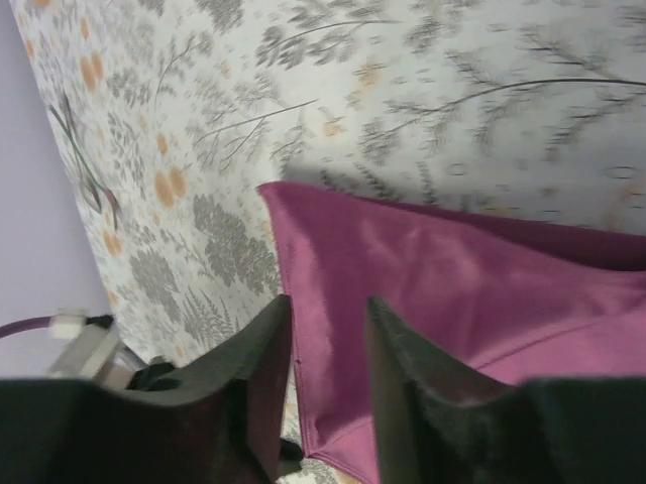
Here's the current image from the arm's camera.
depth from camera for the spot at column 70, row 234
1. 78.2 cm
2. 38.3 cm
1
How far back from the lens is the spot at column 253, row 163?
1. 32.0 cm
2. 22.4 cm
1
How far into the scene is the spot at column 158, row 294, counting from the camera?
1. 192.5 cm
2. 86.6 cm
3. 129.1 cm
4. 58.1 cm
4
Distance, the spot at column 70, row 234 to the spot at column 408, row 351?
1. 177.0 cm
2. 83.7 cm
2
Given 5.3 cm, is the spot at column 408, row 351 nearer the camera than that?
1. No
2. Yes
1
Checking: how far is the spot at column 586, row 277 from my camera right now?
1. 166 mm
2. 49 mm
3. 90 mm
1
